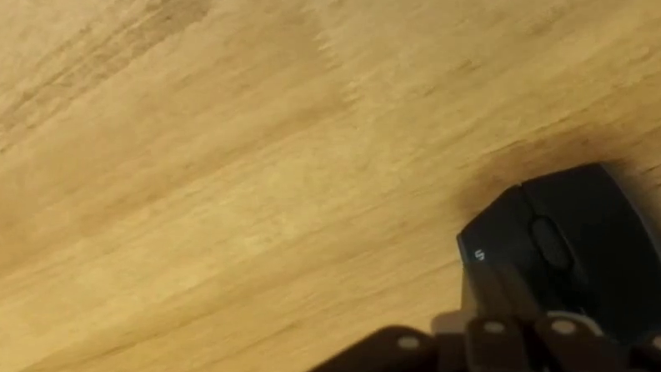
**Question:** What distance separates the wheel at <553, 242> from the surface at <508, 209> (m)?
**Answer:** ~0.018m

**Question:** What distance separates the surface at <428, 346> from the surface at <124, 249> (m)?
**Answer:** ~0.167m

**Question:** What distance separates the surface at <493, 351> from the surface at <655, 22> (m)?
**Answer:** ~0.130m

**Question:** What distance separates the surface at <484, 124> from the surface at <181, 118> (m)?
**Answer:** ~0.109m

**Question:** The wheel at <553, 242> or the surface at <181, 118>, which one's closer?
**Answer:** the wheel at <553, 242>

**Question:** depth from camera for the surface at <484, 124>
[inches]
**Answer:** ~8.1in

